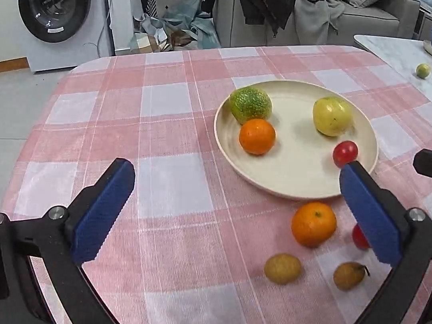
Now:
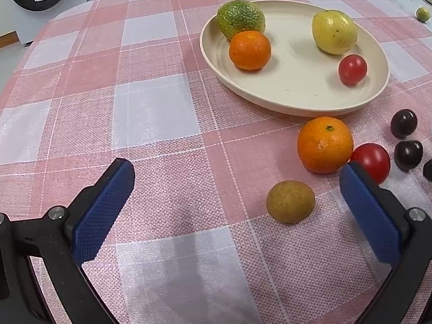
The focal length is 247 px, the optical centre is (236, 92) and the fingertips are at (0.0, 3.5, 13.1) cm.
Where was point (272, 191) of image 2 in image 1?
[269, 259]
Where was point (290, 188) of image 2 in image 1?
[283, 258]
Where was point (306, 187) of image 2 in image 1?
[295, 259]
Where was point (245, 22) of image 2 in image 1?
[254, 110]
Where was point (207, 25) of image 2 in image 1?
[220, 109]
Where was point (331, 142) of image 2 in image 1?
[318, 225]
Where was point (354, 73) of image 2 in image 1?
[346, 158]
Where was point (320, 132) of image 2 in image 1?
[309, 217]
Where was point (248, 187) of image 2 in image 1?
[251, 255]
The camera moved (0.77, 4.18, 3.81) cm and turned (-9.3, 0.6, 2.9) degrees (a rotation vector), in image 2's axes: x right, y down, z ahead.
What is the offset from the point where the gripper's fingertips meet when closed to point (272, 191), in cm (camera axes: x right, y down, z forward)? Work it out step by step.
Match in image 1: (269, 259)
Lens distortion: too large to triangulate
Depth by eye: about 12.5 cm
Right of the camera: about 1.9 cm
Down from the camera: about 5.4 cm
From the fingertips = (right, down, depth) - fingertips = (1.9, 5.4, 12.5) - (0.0, 3.5, 13.1) = (1.9, 1.9, -0.6) cm
Between the fingers? maybe
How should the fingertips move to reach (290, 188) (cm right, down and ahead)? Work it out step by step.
Match in image 1: (283, 258)
Lens distortion: too large to triangulate
Depth by eye: about 12.2 cm
Right of the camera: about 2.9 cm
Down from the camera: about 5.1 cm
From the fingertips = (right, down, depth) - fingertips = (2.9, 5.1, 12.2) - (0.0, 3.5, 13.1) = (2.9, 1.6, -0.9) cm
Between the fingers? maybe
